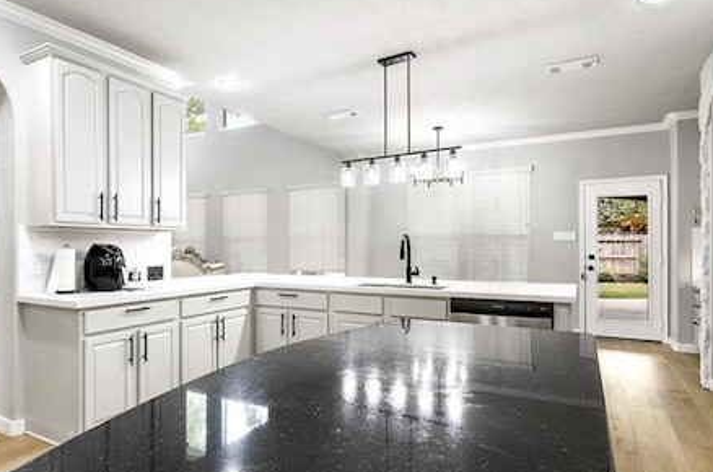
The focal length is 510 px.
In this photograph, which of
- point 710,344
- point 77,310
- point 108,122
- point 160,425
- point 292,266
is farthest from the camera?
point 292,266

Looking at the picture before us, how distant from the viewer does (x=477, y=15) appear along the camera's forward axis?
3.27 metres

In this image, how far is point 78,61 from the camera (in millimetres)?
2993

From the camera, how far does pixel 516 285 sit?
380cm

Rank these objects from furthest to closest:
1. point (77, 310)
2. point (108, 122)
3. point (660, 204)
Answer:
point (660, 204)
point (108, 122)
point (77, 310)

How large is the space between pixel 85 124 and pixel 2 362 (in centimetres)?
156

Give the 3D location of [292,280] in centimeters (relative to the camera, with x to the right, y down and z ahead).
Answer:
(-55, 37, 421)

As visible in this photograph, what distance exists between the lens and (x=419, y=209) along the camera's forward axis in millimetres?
7428

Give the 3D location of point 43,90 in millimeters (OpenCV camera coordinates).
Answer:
(-1883, -876, 2870)

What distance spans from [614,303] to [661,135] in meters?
2.04

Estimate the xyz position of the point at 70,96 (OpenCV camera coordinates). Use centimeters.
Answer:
(-174, -85, 292)

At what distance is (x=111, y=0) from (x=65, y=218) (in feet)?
4.24

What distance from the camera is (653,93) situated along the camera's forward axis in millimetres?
5128

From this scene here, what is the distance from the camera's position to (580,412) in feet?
3.55

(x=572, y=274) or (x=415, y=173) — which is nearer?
(x=415, y=173)

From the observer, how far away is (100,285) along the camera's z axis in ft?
10.3

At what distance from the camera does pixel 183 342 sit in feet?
10.9

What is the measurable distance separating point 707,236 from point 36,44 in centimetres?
497

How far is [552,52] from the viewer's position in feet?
12.9

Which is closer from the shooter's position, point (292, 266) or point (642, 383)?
point (642, 383)

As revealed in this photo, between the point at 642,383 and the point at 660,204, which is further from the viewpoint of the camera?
the point at 660,204

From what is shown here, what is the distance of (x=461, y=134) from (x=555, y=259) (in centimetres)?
199

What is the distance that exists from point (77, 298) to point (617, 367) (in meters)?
4.82
